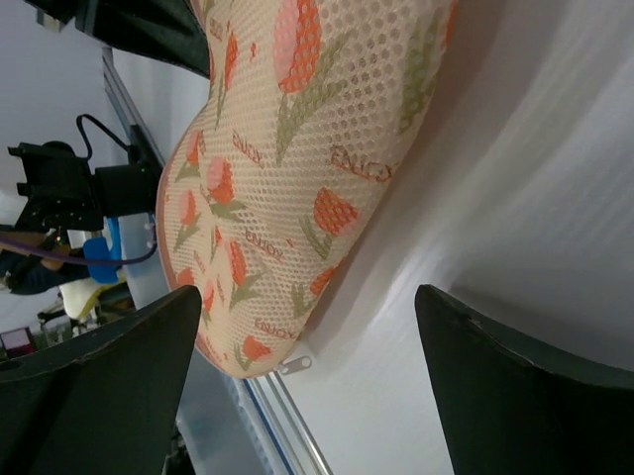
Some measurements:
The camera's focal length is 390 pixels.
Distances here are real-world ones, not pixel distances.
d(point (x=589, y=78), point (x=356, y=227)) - 0.077 m
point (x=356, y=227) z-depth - 0.137 m
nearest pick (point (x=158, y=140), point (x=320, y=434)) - point (x=320, y=434)
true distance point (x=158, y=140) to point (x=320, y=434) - 0.368 m
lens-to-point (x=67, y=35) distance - 0.597 m
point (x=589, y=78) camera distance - 0.095 m
